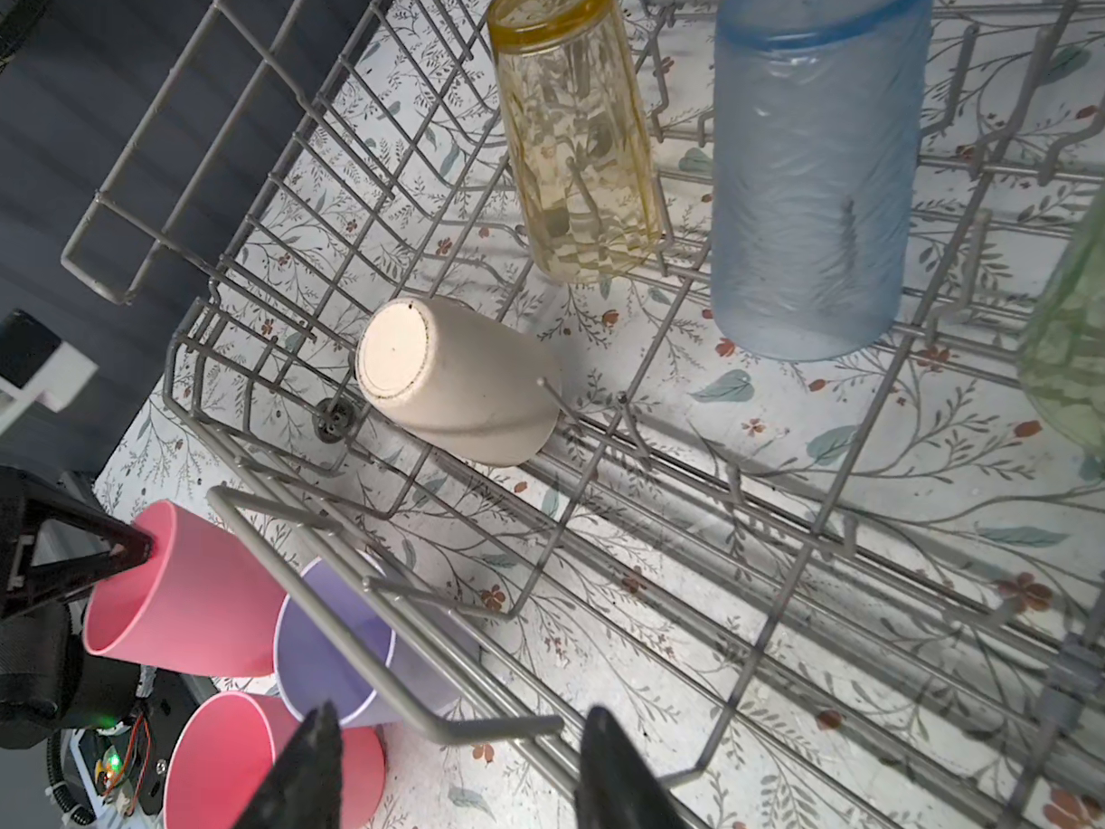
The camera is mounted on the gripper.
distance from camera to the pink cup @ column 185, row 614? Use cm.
Roughly 32.5 cm
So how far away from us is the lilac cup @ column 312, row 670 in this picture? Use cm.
Roughly 32.2 cm
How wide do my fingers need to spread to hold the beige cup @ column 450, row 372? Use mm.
Roughly 65 mm
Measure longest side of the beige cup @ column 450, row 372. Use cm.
Roughly 11.6 cm
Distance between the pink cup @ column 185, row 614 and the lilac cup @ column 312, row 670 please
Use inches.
Roughly 2.9 in
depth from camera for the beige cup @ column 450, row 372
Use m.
Roughly 0.281 m
